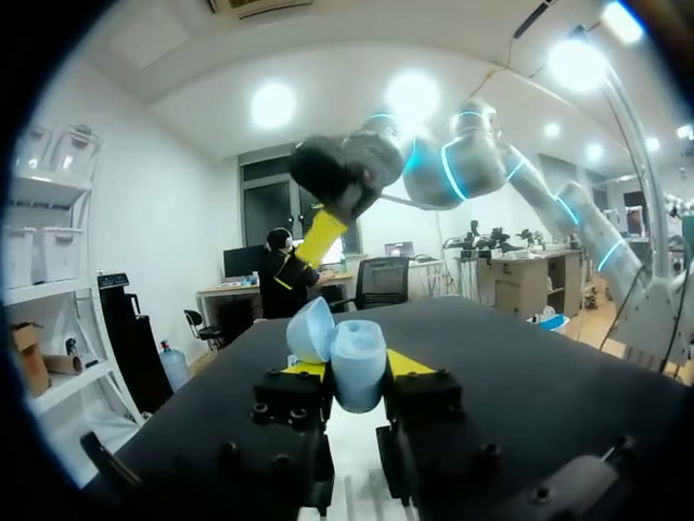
**Question:** Distance of the case seen at <349, 364> from the lens? A rough figure will do.
**Answer:** ~0.1 m

**Question:** For the point at <303, 160> and the point at <261, 94>, whose distance to the camera is larger?
**Answer:** The point at <261, 94>

**Question:** How far is the point at <247, 267> from me, looking through this camera? A rough figure will do.
**Answer:** ~2.4 m

**Question:** Find the depth of the point at <231, 272>. A rough figure will do.
**Answer:** ~2.4 m

**Question:** What depth does the camera see the point at <513, 328> at? A rough figure will do.
**Answer:** ~0.4 m

**Question:** Check: the point at <524, 265> nearer than 0.93 m to camera?
**Answer:** No

